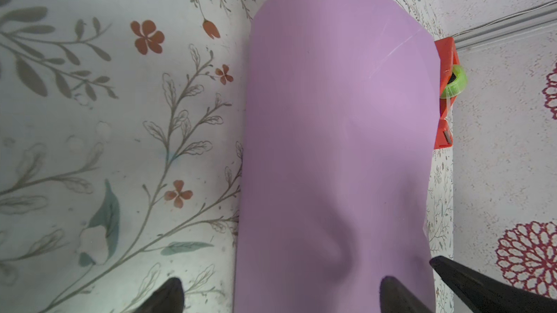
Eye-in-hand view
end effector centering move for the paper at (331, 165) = 23mm to the right / 33mm up
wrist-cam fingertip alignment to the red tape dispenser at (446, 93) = 231mm to the right / 13mm up
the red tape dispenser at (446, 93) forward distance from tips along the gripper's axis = 266mm
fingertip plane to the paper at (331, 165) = 36mm
